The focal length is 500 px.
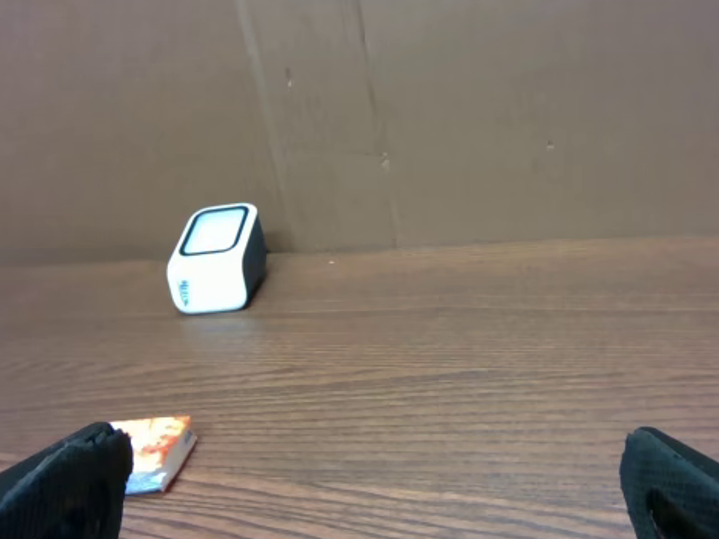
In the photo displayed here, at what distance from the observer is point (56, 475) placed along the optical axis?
0.078m

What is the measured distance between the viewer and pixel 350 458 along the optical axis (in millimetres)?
343

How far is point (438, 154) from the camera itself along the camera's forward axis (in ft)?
1.938

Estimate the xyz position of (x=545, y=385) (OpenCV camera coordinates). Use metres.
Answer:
(0.141, 0.088, 0.369)

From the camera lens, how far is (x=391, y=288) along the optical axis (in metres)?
0.557

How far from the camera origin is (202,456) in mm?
371

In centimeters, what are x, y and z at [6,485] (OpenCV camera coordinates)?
(-4.9, 3.0, 7.1)

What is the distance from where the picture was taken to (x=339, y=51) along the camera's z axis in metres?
0.568

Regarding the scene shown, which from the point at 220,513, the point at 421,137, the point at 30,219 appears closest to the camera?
the point at 220,513

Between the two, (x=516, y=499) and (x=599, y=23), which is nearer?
(x=516, y=499)

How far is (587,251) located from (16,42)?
0.792m

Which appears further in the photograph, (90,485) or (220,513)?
(220,513)

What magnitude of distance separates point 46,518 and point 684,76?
59.6 centimetres

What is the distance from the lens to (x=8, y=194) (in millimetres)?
842

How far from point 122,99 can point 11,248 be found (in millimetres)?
409

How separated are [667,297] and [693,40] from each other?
25.3 centimetres

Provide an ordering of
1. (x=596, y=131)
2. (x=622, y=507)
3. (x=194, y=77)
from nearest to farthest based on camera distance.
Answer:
(x=622, y=507) → (x=596, y=131) → (x=194, y=77)

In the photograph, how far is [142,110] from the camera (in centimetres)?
68.4

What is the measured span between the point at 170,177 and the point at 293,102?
22.9cm

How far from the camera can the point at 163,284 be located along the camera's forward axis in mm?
683

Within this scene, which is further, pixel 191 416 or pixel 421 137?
pixel 421 137

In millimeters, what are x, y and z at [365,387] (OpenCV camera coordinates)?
(6, 96, 407)

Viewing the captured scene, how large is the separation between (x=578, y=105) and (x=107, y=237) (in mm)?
712
